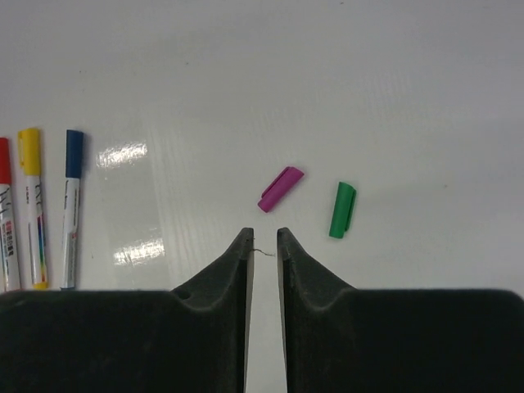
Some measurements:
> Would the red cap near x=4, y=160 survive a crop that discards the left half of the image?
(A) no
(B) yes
A
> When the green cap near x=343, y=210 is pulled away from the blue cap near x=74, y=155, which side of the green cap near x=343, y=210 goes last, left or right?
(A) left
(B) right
A
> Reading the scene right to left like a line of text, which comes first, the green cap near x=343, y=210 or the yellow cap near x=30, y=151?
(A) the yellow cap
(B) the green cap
B
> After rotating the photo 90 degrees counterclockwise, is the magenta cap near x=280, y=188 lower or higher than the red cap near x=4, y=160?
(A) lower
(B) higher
B
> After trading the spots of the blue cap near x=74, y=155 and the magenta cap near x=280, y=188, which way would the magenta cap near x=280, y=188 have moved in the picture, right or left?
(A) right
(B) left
B
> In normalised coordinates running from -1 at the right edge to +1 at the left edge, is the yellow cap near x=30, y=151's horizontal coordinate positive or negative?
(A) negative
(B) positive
B
